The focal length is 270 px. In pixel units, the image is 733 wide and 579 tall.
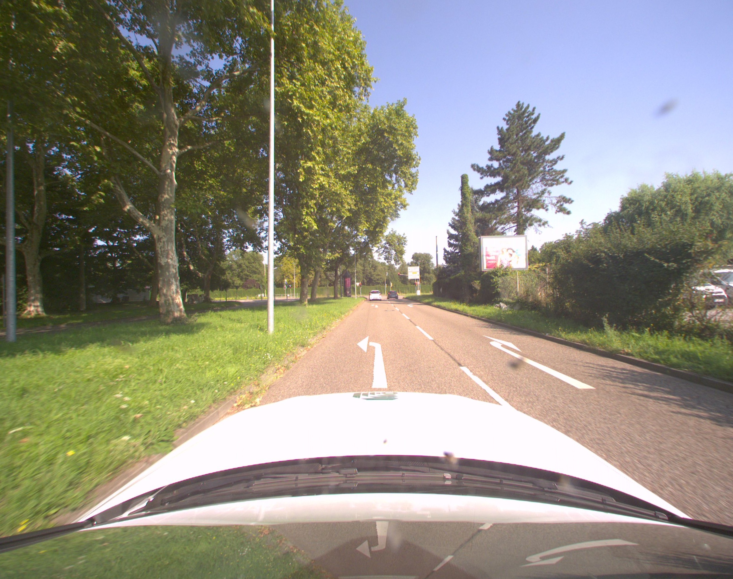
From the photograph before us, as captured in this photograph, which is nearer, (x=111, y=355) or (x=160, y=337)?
(x=111, y=355)

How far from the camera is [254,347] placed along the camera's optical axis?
5571 mm

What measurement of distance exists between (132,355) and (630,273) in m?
11.7

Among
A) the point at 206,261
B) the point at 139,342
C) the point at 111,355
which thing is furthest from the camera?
the point at 206,261

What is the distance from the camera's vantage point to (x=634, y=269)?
728cm

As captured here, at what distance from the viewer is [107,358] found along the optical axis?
4225mm

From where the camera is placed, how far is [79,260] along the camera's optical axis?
2570 centimetres

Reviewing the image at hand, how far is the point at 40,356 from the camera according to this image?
4989 mm

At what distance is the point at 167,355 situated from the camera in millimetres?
4945

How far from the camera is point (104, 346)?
589 cm

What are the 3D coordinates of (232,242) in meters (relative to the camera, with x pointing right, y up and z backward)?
(-18.37, 5.97, -36.24)

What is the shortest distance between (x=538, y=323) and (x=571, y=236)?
3120 cm

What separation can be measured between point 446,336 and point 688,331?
5.51 m

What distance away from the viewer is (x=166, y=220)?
1078 cm

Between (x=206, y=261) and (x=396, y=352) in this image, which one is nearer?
(x=396, y=352)

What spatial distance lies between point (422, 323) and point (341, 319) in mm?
4086

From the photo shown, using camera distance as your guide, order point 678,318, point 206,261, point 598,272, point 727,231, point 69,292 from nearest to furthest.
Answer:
point 678,318 < point 598,272 < point 727,231 < point 69,292 < point 206,261

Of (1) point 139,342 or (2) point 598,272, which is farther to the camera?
(2) point 598,272

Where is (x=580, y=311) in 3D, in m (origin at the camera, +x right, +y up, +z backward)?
(7.08, -0.81, -9.27)

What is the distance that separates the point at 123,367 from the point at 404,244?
42.5m

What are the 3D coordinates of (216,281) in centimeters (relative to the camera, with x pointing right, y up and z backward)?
(-2485, 103, -4400)

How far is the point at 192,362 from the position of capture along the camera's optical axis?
449 cm

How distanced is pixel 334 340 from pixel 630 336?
7384 millimetres
